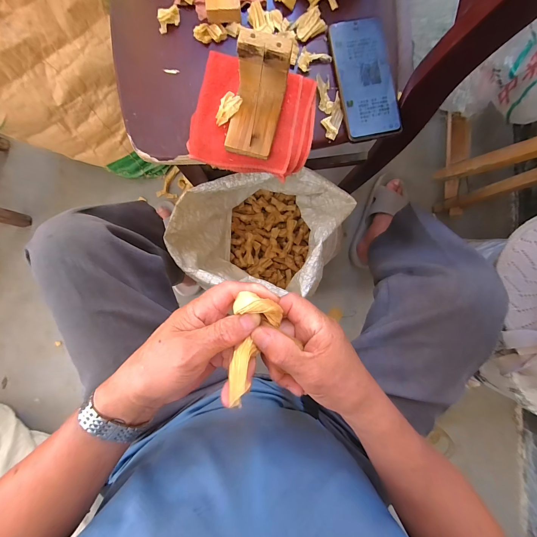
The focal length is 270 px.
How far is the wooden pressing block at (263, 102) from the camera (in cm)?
32.9
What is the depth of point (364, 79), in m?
0.371
